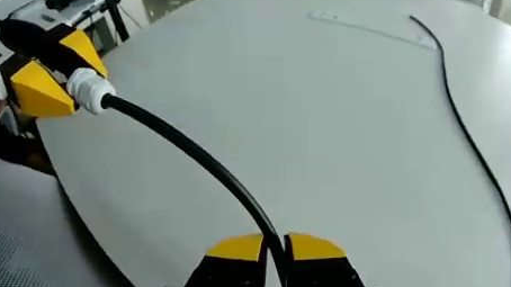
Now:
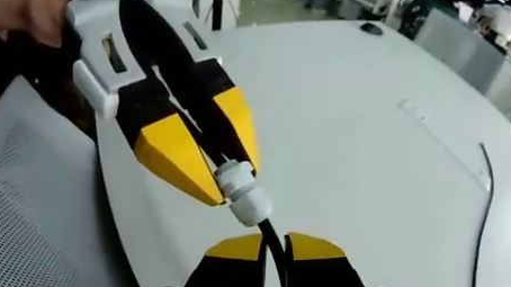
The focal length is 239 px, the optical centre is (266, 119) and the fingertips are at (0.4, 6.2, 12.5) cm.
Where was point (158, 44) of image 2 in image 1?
[21, 34]
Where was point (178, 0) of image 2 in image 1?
[34, 6]
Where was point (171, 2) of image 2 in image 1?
[30, 10]
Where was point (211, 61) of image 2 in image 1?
[59, 26]
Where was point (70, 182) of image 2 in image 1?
[43, 215]
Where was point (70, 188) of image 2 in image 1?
[44, 219]
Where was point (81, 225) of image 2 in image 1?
[64, 247]
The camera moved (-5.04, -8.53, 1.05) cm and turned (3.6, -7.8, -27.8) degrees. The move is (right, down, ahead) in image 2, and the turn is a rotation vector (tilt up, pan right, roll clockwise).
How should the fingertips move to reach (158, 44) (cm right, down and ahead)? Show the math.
Match in image 1: (21, 34)
Lens distortion: too large to triangulate
Depth ~ 13.1 cm
Right of the camera ~ -6.7 cm
Down from the camera ~ -4.6 cm
Offset = (right, down, depth) - fingertips = (-6.7, -4.6, 13.1) - (0.4, 6.2, 12.5) = (-7.1, -10.8, 0.6) cm
Would closing now pinch that exact spot? no
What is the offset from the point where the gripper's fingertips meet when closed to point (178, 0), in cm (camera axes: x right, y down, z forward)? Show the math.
Match in image 1: (34, 6)
Lens distortion: too large to triangulate
Depth ~ 14.0 cm
Right of the camera ~ -6.0 cm
Down from the camera ~ -8.1 cm
Offset = (right, down, depth) - fingertips = (-6.0, -8.1, 14.0) - (0.4, 6.2, 12.5) = (-6.4, -14.3, 1.5) cm
Would closing now pinch that exact spot? no
